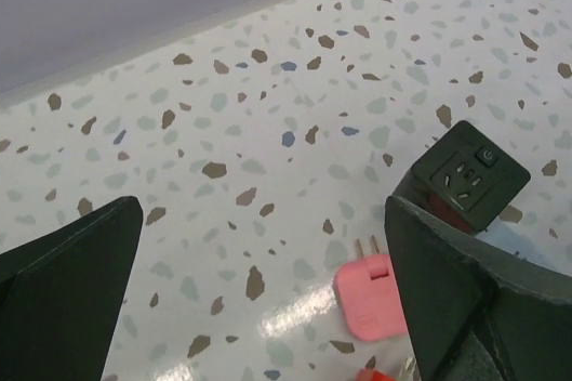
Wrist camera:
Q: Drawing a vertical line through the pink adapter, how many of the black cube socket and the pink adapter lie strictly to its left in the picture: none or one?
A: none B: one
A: A
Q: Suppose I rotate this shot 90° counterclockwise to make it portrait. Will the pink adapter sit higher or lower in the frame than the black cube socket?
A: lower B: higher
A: A
